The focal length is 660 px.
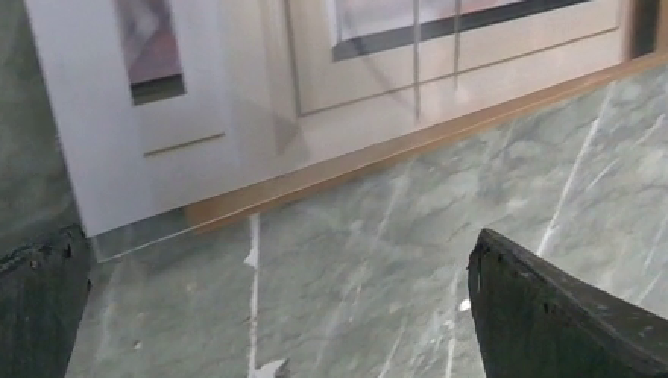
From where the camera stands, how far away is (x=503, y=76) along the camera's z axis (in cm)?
20.0

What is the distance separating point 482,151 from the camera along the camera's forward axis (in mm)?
213

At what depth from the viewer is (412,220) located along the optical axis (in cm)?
20.7

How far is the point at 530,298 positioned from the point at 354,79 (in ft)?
0.266

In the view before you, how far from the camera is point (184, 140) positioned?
15.0 cm

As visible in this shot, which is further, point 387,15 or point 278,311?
point 278,311

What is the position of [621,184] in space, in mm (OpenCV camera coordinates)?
(113, -2, 263)

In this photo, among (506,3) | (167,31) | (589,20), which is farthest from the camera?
(589,20)

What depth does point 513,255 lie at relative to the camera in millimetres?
124

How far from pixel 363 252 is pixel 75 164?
92 millimetres

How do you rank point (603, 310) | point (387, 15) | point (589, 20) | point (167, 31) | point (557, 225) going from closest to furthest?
1. point (603, 310)
2. point (167, 31)
3. point (387, 15)
4. point (589, 20)
5. point (557, 225)

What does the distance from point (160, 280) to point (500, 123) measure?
116 mm

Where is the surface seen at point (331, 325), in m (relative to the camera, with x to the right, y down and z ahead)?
(-0.001, 0.042, 0.204)

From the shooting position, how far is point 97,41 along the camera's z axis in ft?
0.435

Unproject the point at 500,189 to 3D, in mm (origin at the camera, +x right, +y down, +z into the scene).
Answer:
(56, 0, 224)

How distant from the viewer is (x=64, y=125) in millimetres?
135

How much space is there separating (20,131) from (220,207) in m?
0.053

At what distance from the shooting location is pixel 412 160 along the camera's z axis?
0.650ft

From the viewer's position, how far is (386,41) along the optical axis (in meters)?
0.172

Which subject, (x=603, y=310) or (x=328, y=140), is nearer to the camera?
(x=603, y=310)

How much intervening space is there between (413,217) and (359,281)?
0.026 metres

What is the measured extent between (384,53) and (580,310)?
9.4 centimetres

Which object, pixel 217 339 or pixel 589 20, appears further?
pixel 589 20
